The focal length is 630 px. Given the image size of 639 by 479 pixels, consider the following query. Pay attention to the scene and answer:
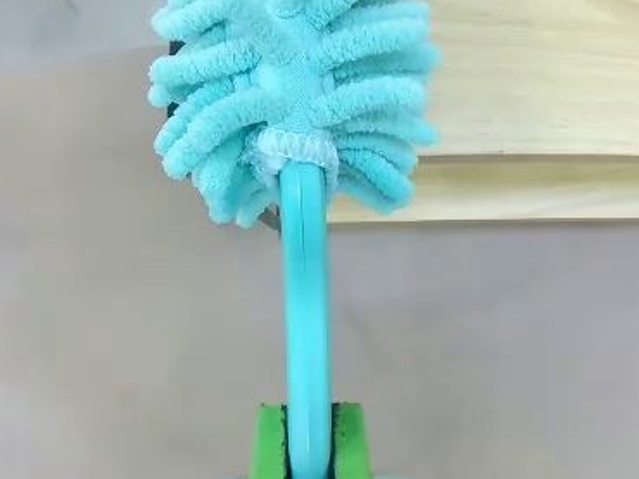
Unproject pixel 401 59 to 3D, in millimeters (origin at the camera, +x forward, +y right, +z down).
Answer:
(138, 19, -41)

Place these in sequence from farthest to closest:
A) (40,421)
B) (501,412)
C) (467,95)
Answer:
(40,421) → (501,412) → (467,95)

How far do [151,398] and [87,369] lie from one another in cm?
7.6

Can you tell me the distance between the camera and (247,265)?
56.5 cm

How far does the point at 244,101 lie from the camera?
13.0 cm

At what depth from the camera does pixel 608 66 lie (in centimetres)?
19.3

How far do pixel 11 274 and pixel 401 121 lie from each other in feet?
1.946

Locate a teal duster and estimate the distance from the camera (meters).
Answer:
(287,21), 0.130 meters

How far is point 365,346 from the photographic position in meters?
0.538

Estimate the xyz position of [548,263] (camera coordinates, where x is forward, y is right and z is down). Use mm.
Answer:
(513, 195, 19)

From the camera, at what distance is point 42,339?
1.979 ft

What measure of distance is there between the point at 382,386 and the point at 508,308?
0.126 m

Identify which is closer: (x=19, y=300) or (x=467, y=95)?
(x=467, y=95)

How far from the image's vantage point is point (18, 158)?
2.052 ft

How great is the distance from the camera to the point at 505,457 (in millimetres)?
505

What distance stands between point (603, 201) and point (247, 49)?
29.4cm

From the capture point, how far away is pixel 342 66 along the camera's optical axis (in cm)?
13.6

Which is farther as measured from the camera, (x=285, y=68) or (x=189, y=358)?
(x=189, y=358)
